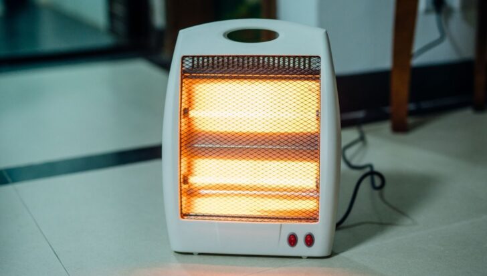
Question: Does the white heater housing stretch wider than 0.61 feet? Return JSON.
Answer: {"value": true}

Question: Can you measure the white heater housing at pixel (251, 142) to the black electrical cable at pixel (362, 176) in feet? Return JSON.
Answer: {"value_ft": 1.2}

